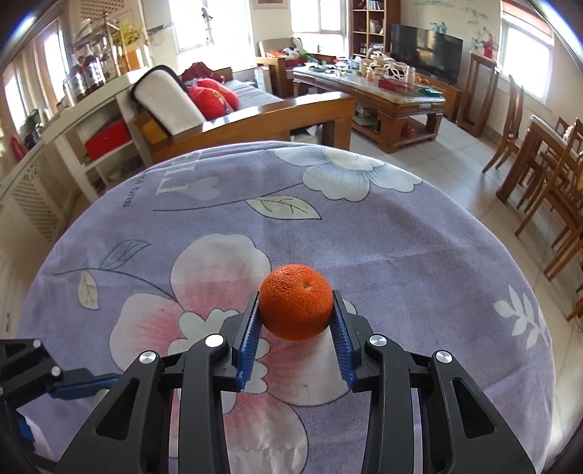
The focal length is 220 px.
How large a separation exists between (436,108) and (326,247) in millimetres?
1960

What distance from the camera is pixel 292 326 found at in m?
0.094

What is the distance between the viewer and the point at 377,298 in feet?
0.387

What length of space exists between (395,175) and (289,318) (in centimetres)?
15.3

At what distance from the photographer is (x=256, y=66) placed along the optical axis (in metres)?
2.316

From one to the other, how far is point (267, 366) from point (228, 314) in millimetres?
37

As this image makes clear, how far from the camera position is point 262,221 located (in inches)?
6.24

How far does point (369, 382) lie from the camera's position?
6.1 centimetres

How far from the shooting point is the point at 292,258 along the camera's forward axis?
13.9 cm

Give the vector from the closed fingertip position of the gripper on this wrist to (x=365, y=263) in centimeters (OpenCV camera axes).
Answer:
(4.4, -2.6, 0.3)

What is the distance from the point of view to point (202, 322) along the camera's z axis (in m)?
0.117

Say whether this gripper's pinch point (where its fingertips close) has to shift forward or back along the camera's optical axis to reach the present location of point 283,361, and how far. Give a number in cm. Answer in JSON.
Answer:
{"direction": "back", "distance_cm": 2.7}

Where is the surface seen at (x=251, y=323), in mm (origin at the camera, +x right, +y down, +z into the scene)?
(-17, 32, 89)

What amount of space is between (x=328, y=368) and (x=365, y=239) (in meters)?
0.084

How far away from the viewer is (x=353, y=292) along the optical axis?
12.2 centimetres

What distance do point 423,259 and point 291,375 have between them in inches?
4.16

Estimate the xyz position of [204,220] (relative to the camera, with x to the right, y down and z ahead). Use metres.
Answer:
(-0.067, -0.019, 0.164)

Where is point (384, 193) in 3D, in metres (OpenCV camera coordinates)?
(0.072, -0.041, 0.162)

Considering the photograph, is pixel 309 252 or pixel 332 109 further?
pixel 332 109

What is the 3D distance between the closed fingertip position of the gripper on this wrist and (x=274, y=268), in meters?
0.026

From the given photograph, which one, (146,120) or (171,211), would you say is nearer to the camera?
(171,211)

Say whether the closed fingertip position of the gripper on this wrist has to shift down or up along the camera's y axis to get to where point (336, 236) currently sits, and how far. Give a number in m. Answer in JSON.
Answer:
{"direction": "up", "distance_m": 0.042}

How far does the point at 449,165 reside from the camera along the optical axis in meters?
1.352

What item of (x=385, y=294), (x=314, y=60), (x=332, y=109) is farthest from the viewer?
(x=314, y=60)

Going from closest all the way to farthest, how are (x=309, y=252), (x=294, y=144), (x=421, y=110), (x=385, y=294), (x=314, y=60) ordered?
(x=385, y=294) → (x=309, y=252) → (x=294, y=144) → (x=421, y=110) → (x=314, y=60)

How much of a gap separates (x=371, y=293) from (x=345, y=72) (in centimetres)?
219.0

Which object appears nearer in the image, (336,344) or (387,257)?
(336,344)
